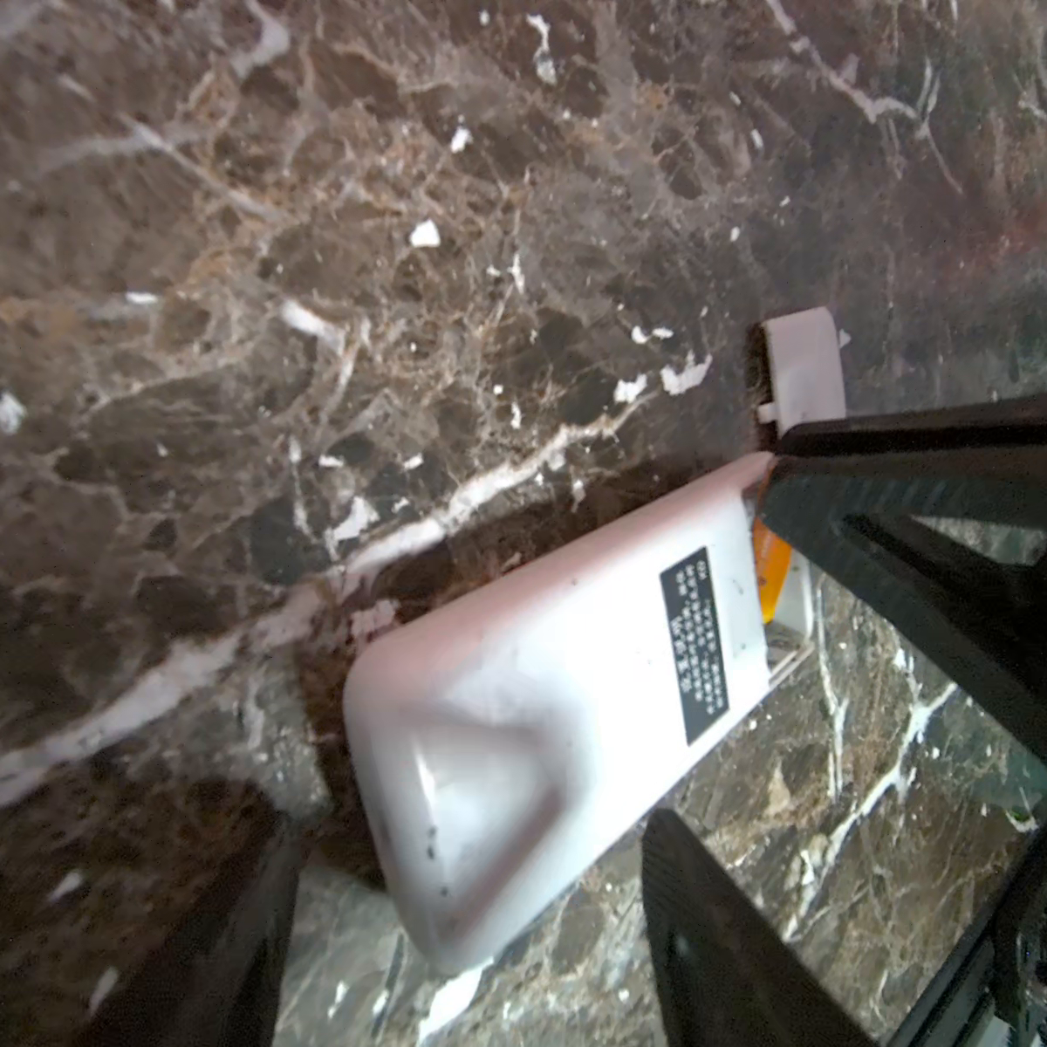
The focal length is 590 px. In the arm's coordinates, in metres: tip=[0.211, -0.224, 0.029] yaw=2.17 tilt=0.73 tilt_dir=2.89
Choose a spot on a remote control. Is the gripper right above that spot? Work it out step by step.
Remote control: at (550, 690)
Spot straight below the gripper: (457, 845)
Offset right in the picture ≈ 0.019 m
Offset up in the picture ≈ 0.019 m
Picture right, in the arm's axes = (cos(yaw), sin(yaw)) = (cos(2.17), sin(2.17)) = (-0.564, 0.826)
Picture up, in the arm's axes = (-sin(yaw), cos(yaw)) = (-0.826, -0.564)
Move = offset right × picture right + offset up × picture up = 0.019 × (-0.564, 0.826) + 0.019 × (-0.826, -0.564) = (-0.026, 0.005) m
New position = tip + move = (0.211, -0.224) + (-0.026, 0.005) = (0.185, -0.219) m
Length of the move = √((-0.026)² + 0.005²) = 0.026 m
Lined up (within 0.02 m)? 0.026 ≥ 0.02, so no
